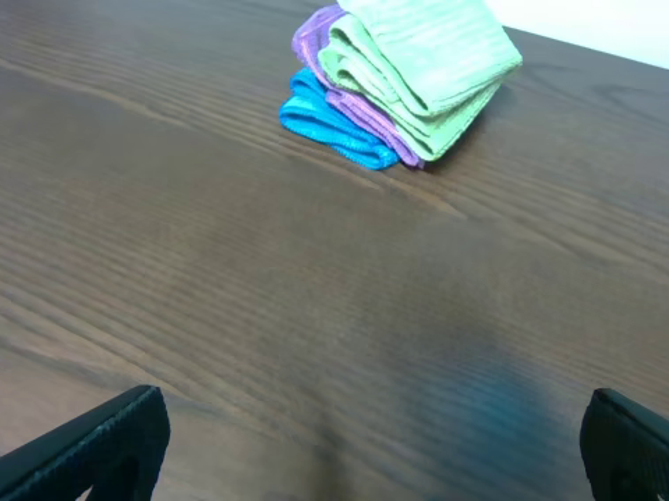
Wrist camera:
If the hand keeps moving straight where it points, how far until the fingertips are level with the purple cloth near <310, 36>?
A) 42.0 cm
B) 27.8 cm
B
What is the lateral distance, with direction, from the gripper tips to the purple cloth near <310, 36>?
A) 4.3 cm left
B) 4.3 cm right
A
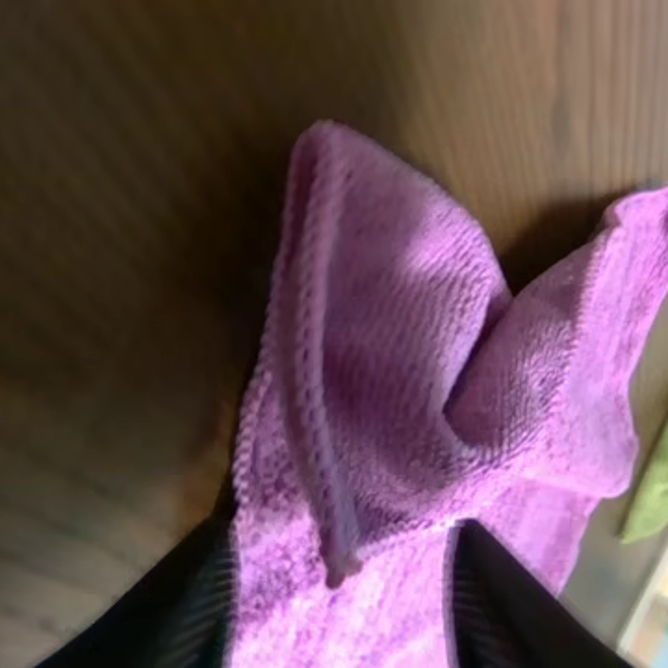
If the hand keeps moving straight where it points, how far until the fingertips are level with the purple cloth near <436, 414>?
2.0 cm
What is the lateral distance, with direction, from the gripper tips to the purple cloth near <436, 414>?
1.9 cm right
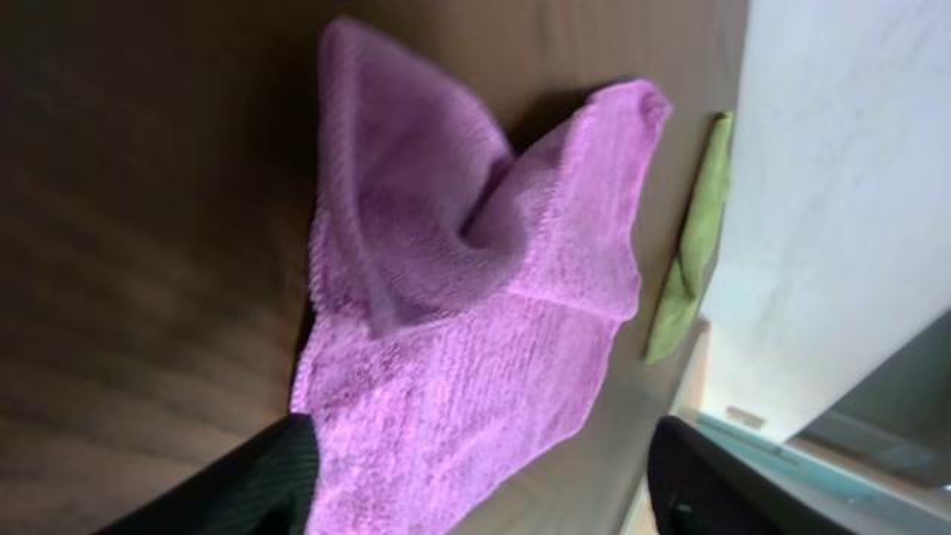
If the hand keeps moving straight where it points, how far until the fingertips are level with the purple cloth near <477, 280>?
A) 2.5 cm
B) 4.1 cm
B
